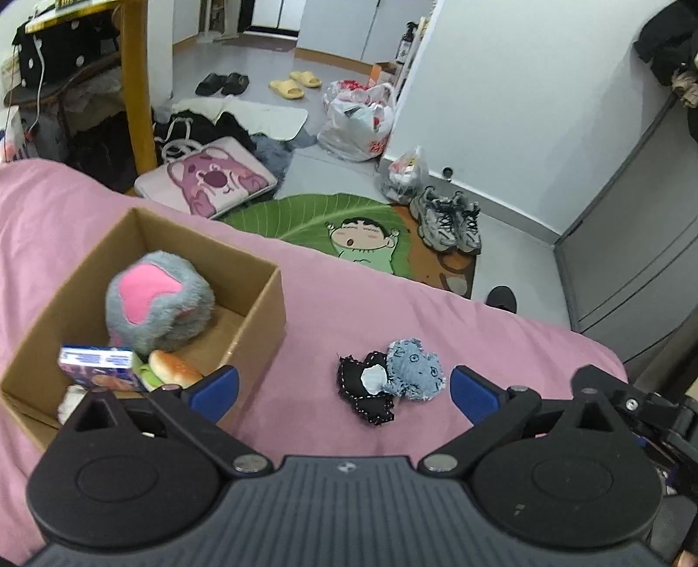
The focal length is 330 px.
the depth at the soft bun-shaped toy at pixel column 174, row 367? (in cm) -> 21.0 cm
From where this photo was taken, how far away is the spot at column 249, row 86? (in cm) -> 147.8 cm
Work out how far the cardboard box at pixel column 257, row 305 is from the camera's viewpoint. (in cm) -> 20.2 cm
I want the one farther from the camera, the frayed denim heart at pixel column 416, row 371 or the glossy blue carton at pixel column 98, row 364. -> The frayed denim heart
Can you tell me whether the pink bed cover at pixel column 357, row 297 or the black heart at pixel column 364, row 399 is closer to the camera? -> The black heart
distance from the cardboard box at pixel column 257, row 305 to the soft bun-shaped toy at pixel column 174, row 367? (in cm) -> 8.3 cm
